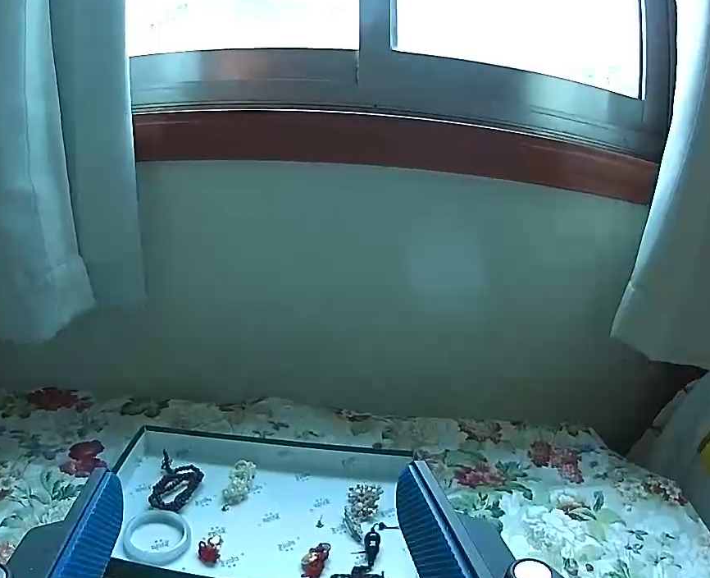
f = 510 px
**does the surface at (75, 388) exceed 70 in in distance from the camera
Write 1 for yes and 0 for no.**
0

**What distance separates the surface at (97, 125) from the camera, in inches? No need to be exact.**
21 in

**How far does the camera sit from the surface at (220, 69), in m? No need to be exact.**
0.76 m

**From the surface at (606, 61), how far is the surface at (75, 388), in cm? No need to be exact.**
110 cm

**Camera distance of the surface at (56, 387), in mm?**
708 mm

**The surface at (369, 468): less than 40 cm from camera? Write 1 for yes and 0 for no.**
0

